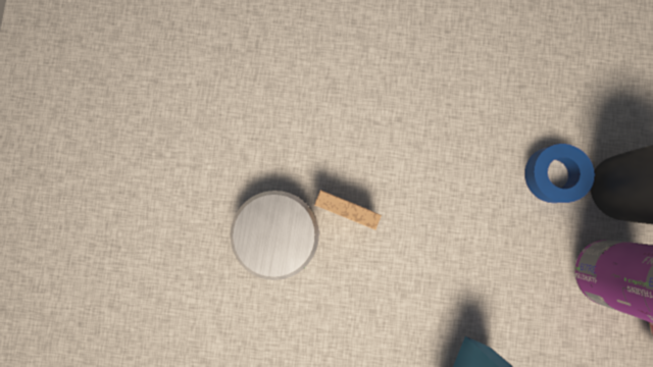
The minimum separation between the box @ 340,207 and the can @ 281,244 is 5 mm.
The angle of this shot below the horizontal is 86°.
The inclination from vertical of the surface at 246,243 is 90°.
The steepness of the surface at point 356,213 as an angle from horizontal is 0°.
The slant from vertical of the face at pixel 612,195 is 3°.
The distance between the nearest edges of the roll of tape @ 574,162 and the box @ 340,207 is 160 mm.
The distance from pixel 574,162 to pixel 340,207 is 241 mm.
